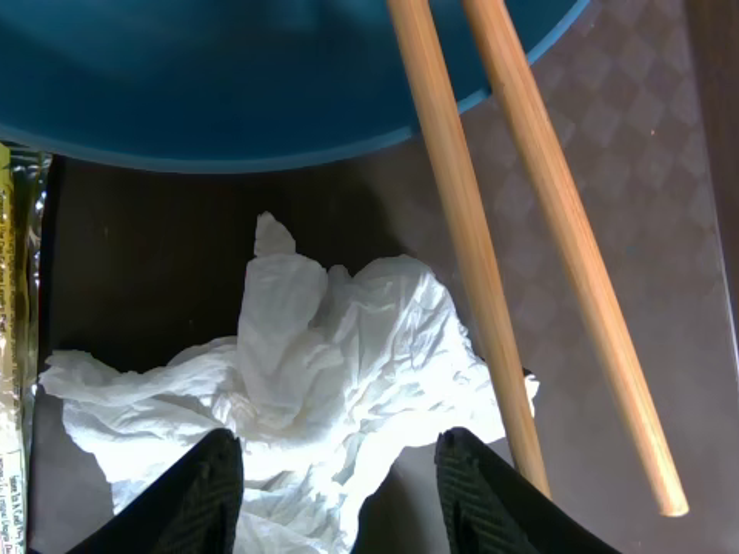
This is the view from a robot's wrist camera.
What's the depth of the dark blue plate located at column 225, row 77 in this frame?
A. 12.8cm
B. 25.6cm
A. 12.8cm
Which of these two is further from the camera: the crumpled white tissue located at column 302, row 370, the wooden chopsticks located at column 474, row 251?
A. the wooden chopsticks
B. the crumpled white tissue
B. the crumpled white tissue
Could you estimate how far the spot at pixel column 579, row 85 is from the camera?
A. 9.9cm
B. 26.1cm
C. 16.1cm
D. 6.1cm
C. 16.1cm
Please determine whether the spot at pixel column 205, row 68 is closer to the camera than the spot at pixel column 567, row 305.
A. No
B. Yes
B. Yes
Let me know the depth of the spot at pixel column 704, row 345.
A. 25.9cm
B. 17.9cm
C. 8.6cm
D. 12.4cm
B. 17.9cm
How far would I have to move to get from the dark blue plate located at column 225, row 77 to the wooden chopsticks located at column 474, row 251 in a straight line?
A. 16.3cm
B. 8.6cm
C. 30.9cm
B. 8.6cm
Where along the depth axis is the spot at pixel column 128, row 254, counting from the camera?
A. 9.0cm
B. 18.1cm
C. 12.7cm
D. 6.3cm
C. 12.7cm
